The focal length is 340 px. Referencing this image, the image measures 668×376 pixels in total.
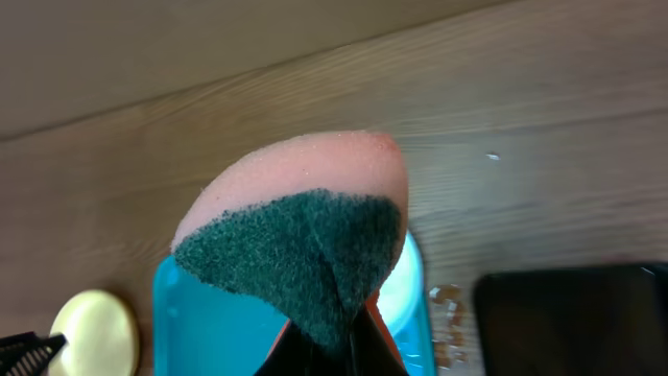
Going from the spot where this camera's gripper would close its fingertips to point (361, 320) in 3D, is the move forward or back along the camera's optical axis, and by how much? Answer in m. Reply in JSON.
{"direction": "back", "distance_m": 0.021}

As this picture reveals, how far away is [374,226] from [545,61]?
0.443 meters

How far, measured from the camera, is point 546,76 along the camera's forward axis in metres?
0.399

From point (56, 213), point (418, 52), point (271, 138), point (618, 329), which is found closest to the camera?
point (618, 329)

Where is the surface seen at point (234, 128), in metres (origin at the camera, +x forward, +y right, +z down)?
(0.544, -0.155, -0.092)

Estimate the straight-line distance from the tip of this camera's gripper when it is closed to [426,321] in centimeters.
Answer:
35.0

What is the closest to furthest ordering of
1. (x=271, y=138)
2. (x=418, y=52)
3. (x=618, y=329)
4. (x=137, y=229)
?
(x=618, y=329) → (x=418, y=52) → (x=271, y=138) → (x=137, y=229)

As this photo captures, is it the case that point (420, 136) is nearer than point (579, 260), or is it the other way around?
point (579, 260)

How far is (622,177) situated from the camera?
0.359 metres

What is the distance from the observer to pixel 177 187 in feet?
1.860

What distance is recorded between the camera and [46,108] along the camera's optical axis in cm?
63.9

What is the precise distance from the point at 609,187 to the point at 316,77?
388 millimetres

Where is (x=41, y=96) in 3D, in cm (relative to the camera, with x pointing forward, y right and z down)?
(59.9, -51.8, -16.1)

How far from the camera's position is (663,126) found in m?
0.354

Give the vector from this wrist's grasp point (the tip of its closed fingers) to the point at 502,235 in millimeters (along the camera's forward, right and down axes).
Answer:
(295, 199, 22)

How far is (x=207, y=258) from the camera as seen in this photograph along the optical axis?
7.4 centimetres

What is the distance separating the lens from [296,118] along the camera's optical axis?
50.7cm

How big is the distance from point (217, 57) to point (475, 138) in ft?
1.278

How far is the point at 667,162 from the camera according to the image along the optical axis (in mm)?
348

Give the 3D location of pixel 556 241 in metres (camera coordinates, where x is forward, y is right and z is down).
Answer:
(0.371, 0.249, 0.061)

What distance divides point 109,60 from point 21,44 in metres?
0.100

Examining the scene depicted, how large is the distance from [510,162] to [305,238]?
397 millimetres

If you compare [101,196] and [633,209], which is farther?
[101,196]

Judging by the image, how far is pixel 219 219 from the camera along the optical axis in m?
0.073

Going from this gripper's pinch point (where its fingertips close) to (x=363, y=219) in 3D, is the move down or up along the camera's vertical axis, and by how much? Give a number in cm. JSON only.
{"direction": "up", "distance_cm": 2.8}

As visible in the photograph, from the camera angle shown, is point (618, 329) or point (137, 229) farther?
point (137, 229)

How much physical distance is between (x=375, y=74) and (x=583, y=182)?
28.5 cm
